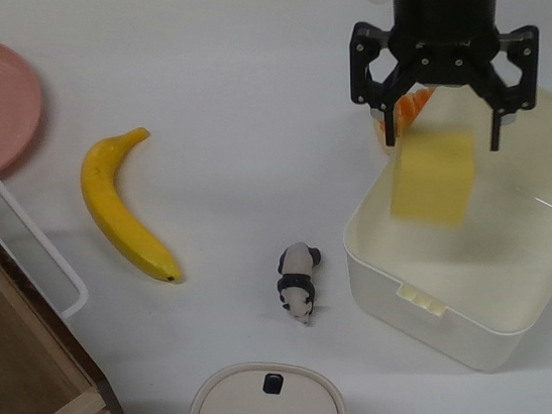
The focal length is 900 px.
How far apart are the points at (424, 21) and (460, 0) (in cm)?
3.0
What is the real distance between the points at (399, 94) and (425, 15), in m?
0.091
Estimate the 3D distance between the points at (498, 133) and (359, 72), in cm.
12.4
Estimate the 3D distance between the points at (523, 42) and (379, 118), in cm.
13.3
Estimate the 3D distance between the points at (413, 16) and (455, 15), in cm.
3.0
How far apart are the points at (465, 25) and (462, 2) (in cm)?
1.9
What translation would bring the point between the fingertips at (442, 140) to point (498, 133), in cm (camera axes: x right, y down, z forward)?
4.3, -0.2, -2.2
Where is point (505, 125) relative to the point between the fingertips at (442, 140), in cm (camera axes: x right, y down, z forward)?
4.8, -0.7, -2.9
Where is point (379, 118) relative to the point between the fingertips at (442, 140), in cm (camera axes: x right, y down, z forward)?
-5.3, -1.5, -1.7
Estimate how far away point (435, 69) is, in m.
0.686
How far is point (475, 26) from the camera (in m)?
0.635
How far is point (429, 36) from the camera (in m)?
0.637
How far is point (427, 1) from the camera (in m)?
0.618
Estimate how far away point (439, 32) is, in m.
0.632
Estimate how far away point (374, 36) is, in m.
0.680
